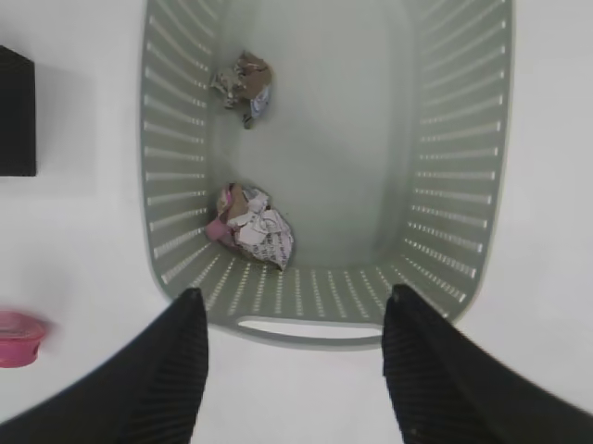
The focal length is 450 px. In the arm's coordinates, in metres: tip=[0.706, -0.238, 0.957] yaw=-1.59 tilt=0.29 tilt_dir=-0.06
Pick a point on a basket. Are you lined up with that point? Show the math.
Basket: pixel (454, 185)
Where the gripper would land: (285, 210)
Error right in the image: about 0.087 m
Error up in the image: about 0.020 m
Image right, in the arm's axes = (cos(yaw), sin(yaw)) = (cos(-1.59), sin(-1.59)) = (-0.019, -1.000)
Image up, in the arm's axes = (-sin(yaw), cos(yaw)) = (1.000, -0.019)
Move = error right * image right + error up * image up = 0.087 * (-0.019, -1.000) + 0.020 * (1.000, -0.019) = (0.018, -0.087) m
Target = tip + move = (0.706, -0.238) + (0.018, -0.087) = (0.724, -0.325) m
Distance to move = sqrt(0.018^2 + (-0.087)^2) = 0.089 m
Lined up (within 0.02 m)? 0.089 >= 0.02, so no
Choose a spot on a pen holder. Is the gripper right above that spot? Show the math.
Pen holder: pixel (17, 111)
Where the gripper would land: (285, 210)
Error right in the image: about -0.151 m
Error up in the image: about 0.059 m
Image right, in the arm's axes = (cos(yaw), sin(yaw)) = (cos(-1.59), sin(-1.59)) = (-0.019, -1.000)
Image up, in the arm's axes = (-sin(yaw), cos(yaw)) = (1.000, -0.019)
Move = error right * image right + error up * image up = -0.151 * (-0.019, -1.000) + 0.059 * (1.000, -0.019) = (0.062, 0.150) m
Target = tip + move = (0.706, -0.238) + (0.062, 0.150) = (0.768, -0.088) m
Distance to move = sqrt(0.062^2 + 0.150^2) = 0.162 m
Lined up (within 0.02 m)? 0.162 >= 0.02, so no
